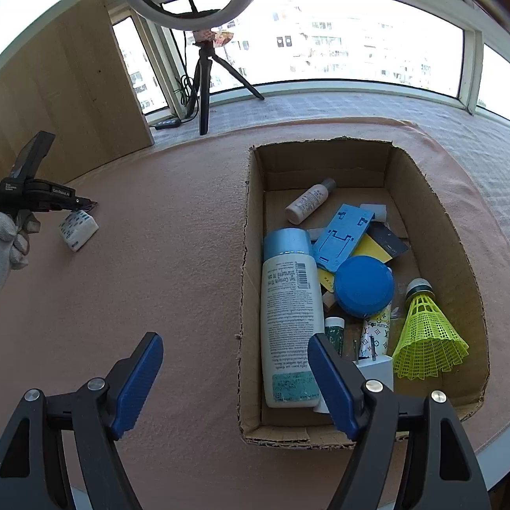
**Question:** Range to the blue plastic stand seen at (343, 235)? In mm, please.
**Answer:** 203 mm, roughly.

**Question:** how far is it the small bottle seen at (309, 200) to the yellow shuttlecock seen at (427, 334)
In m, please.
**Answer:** I get 0.162 m.

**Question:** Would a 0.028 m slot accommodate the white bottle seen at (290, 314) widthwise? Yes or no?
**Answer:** No.

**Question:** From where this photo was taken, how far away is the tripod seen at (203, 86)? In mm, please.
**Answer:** 350 mm from the camera.

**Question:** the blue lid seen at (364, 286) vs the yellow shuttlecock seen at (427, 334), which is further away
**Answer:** The blue lid.

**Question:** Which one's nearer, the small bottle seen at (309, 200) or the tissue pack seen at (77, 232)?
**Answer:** The small bottle is closer to the camera.

